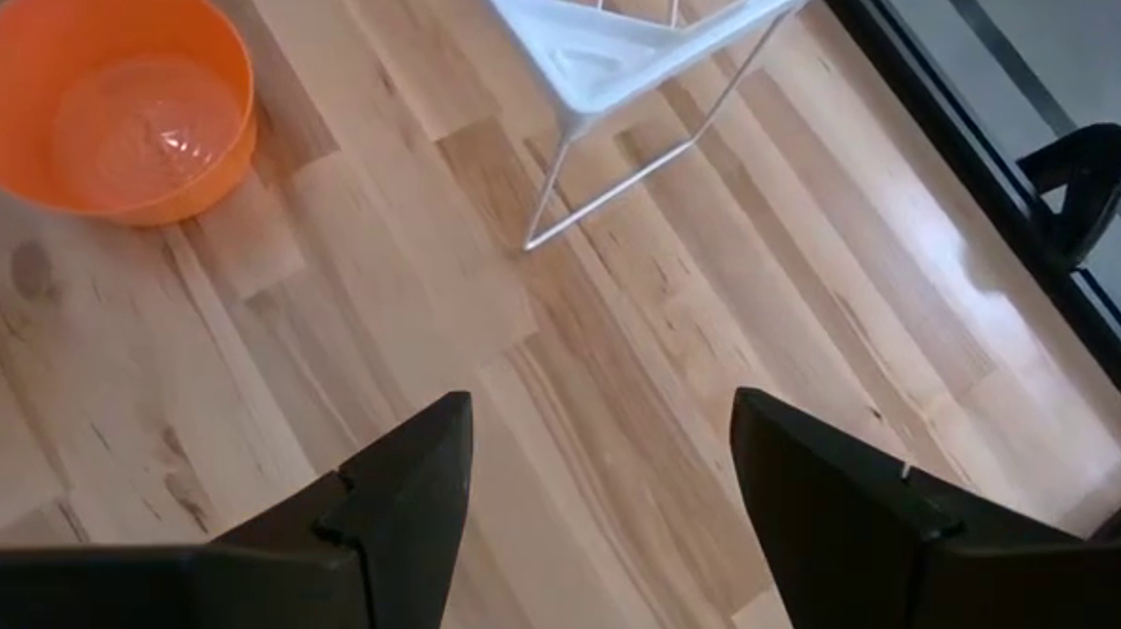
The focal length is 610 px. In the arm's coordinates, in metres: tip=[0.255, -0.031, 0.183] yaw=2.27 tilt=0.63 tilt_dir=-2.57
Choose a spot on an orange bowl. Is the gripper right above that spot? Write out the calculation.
Orange bowl: pixel (102, 121)
Spot straight below the gripper: (536, 453)
Gap right in the image ≈ -0.220 m
Gap up in the image ≈ 0.159 m
Image right, in the arm's axes = (cos(yaw), sin(yaw)) = (cos(2.27), sin(2.27)) = (-0.644, 0.765)
Image up, in the arm's axes = (-sin(yaw), cos(yaw)) = (-0.765, -0.644)
Move = gap right · image right + gap up · image up = -0.220 · (-0.644, 0.765) + 0.159 · (-0.765, -0.644) = (0.020, -0.271) m
Goal = tip + move = (0.255, -0.031) + (0.020, -0.271) = (0.275, -0.302) m
Distance to move = √(0.020² + (-0.271)²) = 0.272 m
Lined up (within 0.02 m)? 0.272 ≥ 0.02, so no
